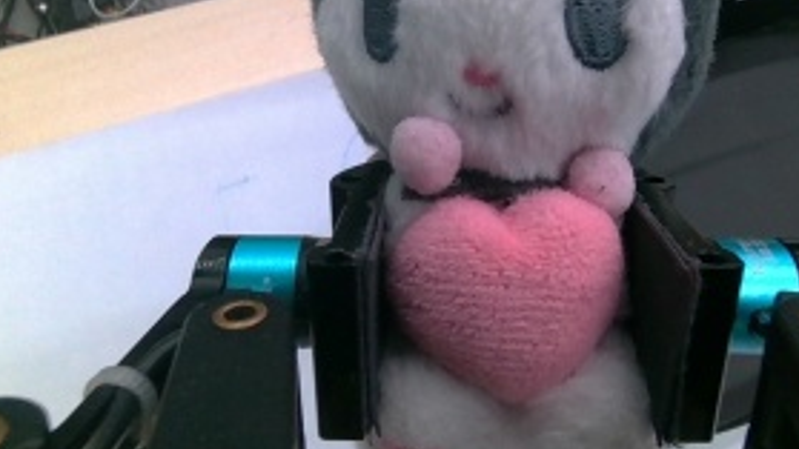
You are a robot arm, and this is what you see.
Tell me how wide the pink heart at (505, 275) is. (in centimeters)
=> approx. 3 cm
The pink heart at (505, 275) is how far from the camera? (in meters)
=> approx. 0.07 m
